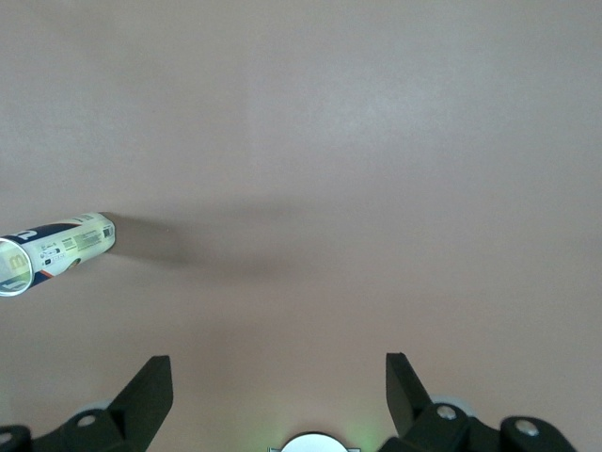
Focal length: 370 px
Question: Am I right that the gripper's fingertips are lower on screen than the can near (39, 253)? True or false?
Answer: True.

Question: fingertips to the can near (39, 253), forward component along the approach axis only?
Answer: The gripper's remaining advance to be level with the can near (39, 253) is 0.300 m.

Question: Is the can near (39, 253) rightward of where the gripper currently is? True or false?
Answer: false

